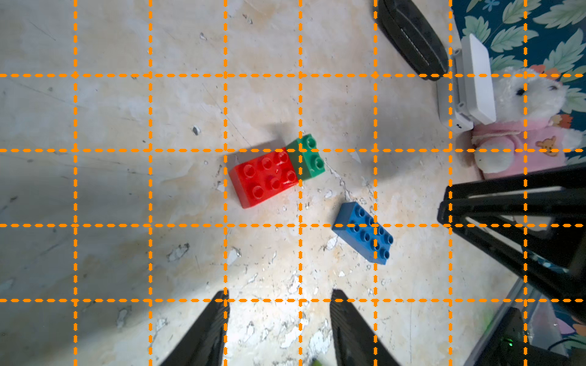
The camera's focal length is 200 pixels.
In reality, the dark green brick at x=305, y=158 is 2.3 cm wide.
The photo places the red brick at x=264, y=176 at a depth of 16.4 cm.
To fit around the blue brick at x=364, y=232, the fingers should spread 3.5 cm.
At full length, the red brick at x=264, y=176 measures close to 5.1 cm.
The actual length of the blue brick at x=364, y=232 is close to 6.8 cm.
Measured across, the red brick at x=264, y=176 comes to 3.1 cm.
